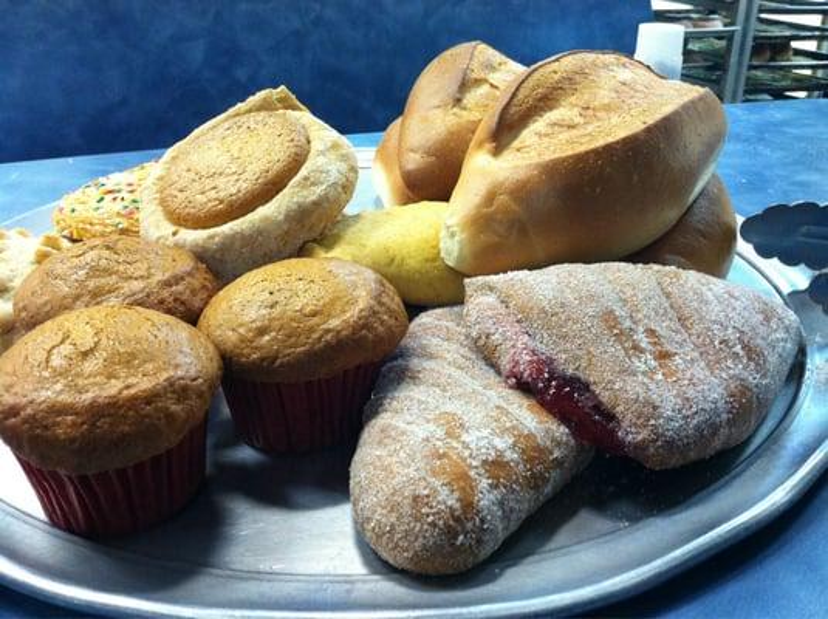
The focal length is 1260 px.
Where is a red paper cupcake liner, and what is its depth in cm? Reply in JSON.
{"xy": [123, 491], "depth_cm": 44.3}
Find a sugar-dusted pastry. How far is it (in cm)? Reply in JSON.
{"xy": [638, 353], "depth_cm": 47.9}
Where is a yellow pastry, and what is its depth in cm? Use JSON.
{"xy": [396, 251], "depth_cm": 56.1}
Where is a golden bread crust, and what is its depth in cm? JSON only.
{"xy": [581, 164], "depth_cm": 53.6}
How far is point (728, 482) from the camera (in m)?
0.47
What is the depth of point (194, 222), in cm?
55.7
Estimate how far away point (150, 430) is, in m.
0.43
